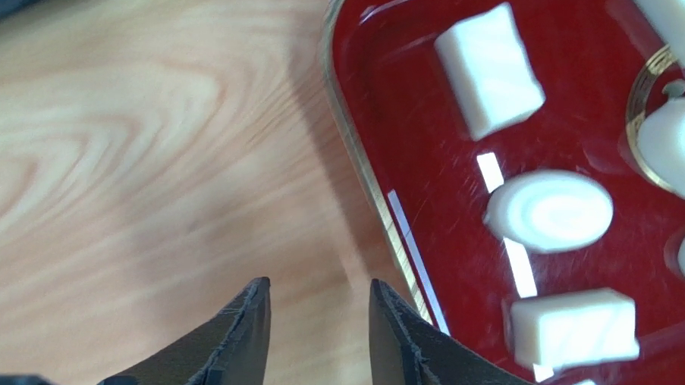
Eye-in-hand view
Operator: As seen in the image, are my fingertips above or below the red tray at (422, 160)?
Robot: The fingertips appear below the red tray at (422, 160) in the image.
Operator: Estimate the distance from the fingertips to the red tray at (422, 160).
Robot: The red tray at (422, 160) is 6 centimeters away.
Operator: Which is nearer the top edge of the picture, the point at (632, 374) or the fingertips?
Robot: The fingertips are nearer the top of the picture than the point at (632, 374).
